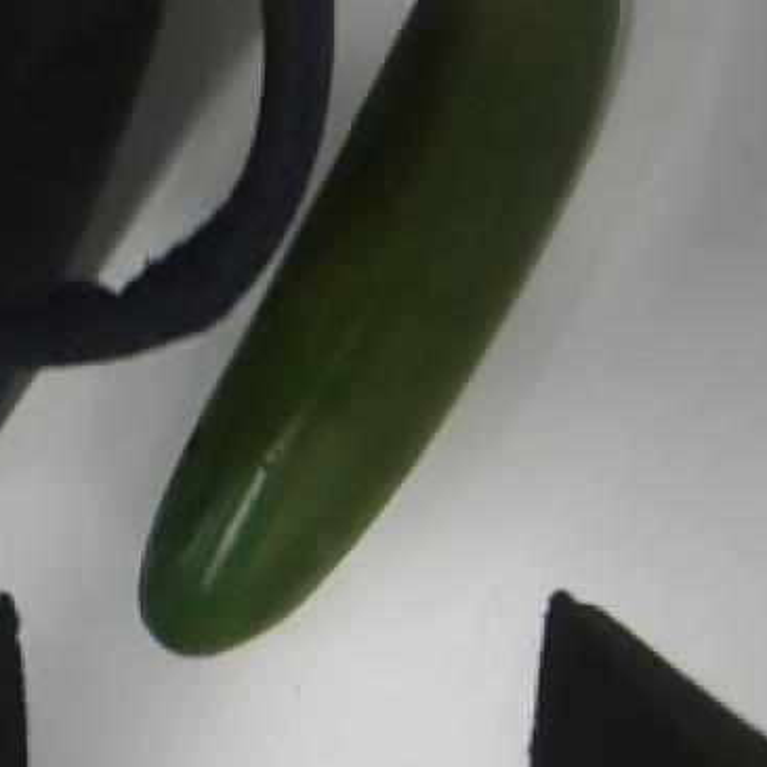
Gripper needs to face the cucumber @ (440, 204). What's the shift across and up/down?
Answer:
To center the cucumber @ (440, 204) on the tool axis, the gripper moves 3.5 cm to the right and 3.4 cm up.
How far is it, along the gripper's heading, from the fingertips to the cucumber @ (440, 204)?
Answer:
Measured along the approach axis, the fingertips are short of the cucumber @ (440, 204) by 11.2 cm.
